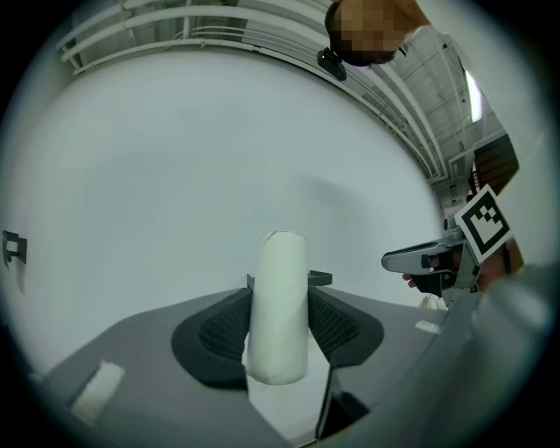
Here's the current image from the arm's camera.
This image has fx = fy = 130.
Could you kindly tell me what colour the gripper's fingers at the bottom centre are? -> The gripper's fingers are black.
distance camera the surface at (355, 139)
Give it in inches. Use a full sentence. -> In camera coordinates, the surface at (355, 139) has a depth of 24.5 inches.
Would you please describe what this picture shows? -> A fisheye view shows a gripper with black fingers holding a white cylindrical roll in front of a pale wall, with a person and another gripper bearing a square marker on the right.
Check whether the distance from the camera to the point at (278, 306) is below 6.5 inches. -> Yes.
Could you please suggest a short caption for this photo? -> Gripper holding a white roll
